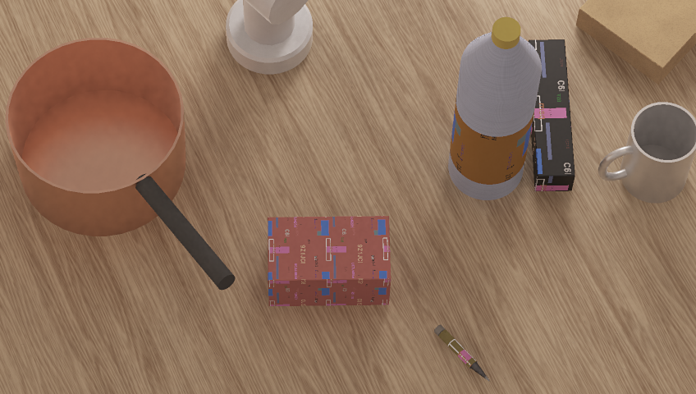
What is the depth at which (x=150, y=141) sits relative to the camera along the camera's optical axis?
2.693m

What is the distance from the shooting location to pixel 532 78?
246.4 cm

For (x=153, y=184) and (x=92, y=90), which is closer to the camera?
(x=153, y=184)

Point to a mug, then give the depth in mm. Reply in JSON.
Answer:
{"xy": [655, 153], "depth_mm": 2697}

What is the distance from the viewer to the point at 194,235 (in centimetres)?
249.5

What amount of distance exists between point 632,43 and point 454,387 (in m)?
0.478

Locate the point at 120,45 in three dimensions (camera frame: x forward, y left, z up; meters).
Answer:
(2.631, 0.260, 0.173)

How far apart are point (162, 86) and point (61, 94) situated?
0.131m

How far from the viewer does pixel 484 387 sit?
2564 mm

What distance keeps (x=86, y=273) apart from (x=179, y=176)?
154 mm

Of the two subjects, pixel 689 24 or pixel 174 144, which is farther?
pixel 689 24

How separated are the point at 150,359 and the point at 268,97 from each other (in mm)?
360

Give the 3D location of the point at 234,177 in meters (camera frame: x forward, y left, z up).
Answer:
(2.678, 0.132, 0.022)

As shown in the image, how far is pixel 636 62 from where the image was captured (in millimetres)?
2742

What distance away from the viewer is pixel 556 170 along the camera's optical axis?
8.675ft

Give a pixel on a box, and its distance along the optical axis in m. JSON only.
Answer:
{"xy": [328, 261], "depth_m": 2.553}

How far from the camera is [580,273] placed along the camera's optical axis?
2.629 metres

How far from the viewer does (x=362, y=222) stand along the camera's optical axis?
2576mm
